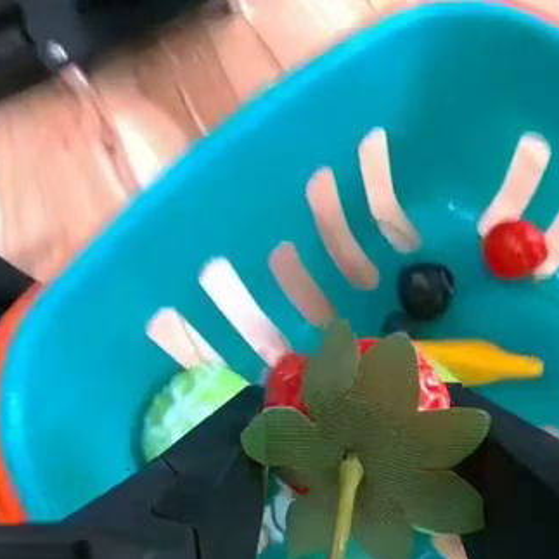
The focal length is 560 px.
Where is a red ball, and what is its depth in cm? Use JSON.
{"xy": [516, 246], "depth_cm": 23.2}
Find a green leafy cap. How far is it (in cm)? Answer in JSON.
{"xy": [374, 424], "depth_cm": 8.4}
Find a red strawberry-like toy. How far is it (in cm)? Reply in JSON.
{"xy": [296, 385], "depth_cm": 9.0}
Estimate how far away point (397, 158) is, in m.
0.234
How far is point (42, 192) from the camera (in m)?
0.307
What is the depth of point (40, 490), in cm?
15.1
